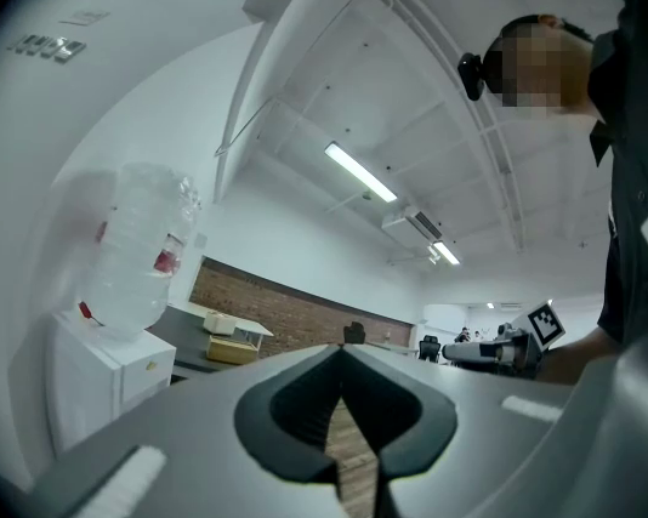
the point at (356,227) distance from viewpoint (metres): 3.791
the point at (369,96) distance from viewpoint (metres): 1.611
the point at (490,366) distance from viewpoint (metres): 0.177
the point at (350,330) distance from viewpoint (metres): 2.917
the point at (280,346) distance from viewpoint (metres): 2.750
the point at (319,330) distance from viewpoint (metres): 3.171
